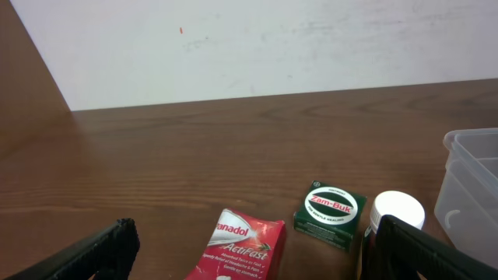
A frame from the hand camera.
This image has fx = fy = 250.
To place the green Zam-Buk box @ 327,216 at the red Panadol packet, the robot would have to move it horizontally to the left in the image.
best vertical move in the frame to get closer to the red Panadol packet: down
